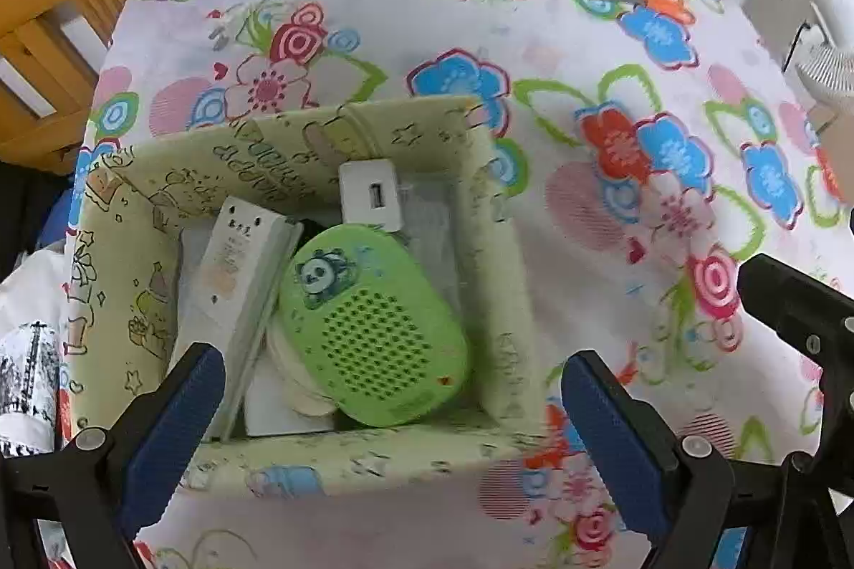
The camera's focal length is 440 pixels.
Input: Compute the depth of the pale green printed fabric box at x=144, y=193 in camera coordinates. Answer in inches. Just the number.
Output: 9
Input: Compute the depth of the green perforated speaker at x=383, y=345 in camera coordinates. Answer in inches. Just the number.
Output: 7
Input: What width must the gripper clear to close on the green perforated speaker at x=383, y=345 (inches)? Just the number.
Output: 4
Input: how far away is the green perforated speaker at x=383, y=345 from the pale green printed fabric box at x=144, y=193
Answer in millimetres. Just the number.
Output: 157
